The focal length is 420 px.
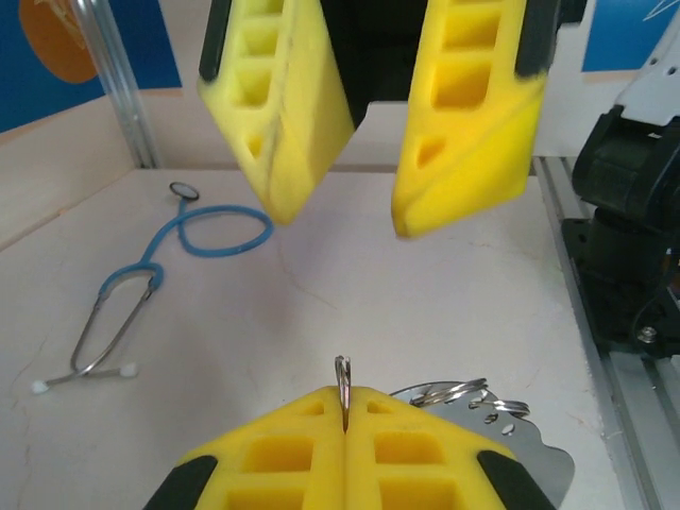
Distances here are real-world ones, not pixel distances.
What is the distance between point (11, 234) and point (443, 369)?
0.64m

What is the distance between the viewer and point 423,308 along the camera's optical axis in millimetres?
390

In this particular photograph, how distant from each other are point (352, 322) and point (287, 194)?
0.30 m

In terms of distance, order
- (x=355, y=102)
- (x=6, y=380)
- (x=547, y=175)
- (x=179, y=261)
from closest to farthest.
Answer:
(x=355, y=102) → (x=6, y=380) → (x=179, y=261) → (x=547, y=175)

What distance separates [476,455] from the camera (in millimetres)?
64

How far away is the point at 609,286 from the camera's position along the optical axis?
14.71 inches

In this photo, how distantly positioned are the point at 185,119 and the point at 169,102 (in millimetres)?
41

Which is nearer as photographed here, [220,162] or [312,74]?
[312,74]

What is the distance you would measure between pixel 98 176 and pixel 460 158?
32.45 inches

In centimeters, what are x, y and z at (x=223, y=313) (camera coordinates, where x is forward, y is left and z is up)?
(41.2, 11.5, -5.9)

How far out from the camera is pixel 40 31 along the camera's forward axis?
2.102ft

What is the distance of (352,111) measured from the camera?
14.1cm

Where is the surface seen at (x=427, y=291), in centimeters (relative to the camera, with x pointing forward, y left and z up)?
(41.0, -8.5, -3.7)

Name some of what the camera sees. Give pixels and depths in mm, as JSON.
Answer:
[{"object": "blue stethoscope", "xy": [181, 228], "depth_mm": 561}]

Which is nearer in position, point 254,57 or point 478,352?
point 254,57

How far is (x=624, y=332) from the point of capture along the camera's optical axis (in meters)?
0.33

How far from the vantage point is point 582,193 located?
349mm

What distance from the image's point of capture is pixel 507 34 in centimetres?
8.1
